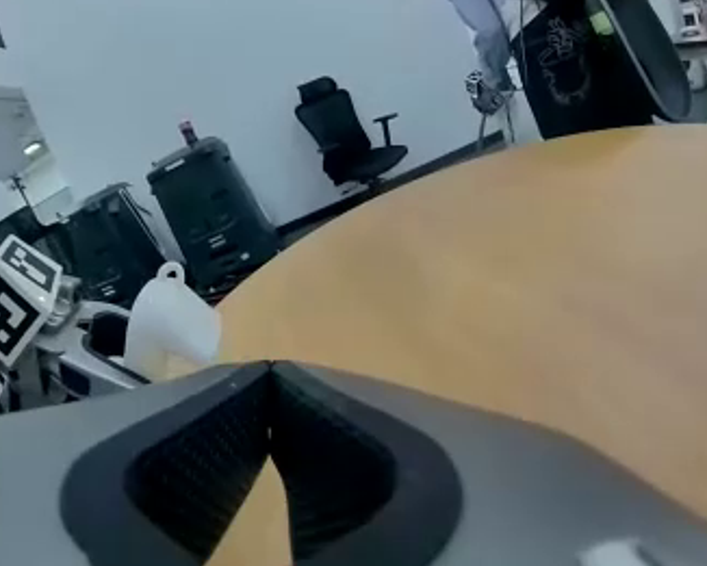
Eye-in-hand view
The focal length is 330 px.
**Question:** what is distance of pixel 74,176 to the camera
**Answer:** Close to 1.98 m.

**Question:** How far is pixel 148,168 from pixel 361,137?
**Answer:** It's about 1.70 m.

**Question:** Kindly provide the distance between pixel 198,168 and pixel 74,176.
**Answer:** That's roughly 1.40 m.

